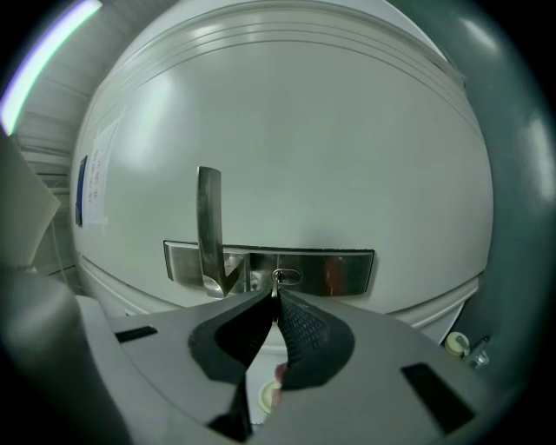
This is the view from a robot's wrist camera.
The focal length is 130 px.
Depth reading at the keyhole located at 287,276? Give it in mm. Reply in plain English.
The photo places the keyhole located at 287,276 at a depth of 165 millimeters.
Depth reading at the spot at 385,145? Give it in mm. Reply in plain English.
The photo places the spot at 385,145 at a depth of 154 millimeters.
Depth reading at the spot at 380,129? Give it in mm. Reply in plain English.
The photo places the spot at 380,129 at a depth of 152 millimeters.
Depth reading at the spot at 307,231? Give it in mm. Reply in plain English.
The photo places the spot at 307,231 at a depth of 169 millimeters.
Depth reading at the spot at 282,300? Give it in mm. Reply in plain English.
The photo places the spot at 282,300 at a depth of 91 millimeters.
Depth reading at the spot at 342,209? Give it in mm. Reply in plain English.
The photo places the spot at 342,209 at a depth of 165 millimeters.
